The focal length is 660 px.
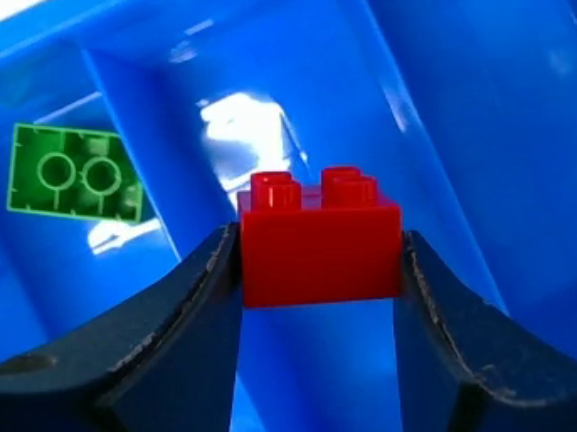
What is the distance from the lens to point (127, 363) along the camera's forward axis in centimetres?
7.6

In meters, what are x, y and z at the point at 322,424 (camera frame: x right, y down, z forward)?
(0.014, 0.081, 0.265)

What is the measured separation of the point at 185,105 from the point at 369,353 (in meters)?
0.12

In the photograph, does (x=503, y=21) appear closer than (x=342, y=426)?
Yes

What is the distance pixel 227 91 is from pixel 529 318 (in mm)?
147

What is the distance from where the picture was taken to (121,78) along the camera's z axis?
0.22 meters

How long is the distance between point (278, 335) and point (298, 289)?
13.9 cm

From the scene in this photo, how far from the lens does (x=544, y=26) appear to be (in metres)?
0.24

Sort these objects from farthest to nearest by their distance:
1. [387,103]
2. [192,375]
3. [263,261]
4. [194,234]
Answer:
1. [387,103]
2. [194,234]
3. [263,261]
4. [192,375]

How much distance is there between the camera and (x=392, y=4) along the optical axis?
0.25 m

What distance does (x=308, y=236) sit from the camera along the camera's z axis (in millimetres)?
127

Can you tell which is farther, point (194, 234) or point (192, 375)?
point (194, 234)

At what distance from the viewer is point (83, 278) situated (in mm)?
268

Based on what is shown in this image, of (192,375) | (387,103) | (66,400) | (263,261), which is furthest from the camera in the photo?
(387,103)

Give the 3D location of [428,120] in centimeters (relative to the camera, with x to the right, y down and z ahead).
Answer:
(5.4, -3.7, 25.0)

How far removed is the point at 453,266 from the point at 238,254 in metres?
0.14

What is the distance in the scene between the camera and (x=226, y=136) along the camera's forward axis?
0.845 feet

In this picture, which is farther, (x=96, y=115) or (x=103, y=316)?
(x=96, y=115)

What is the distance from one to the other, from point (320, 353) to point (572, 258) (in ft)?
0.35

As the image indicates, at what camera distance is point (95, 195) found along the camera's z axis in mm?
242

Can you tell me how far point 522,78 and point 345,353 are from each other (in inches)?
5.04

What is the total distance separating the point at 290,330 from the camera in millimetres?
264

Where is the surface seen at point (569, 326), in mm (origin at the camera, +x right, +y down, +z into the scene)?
(111, 44, 254)
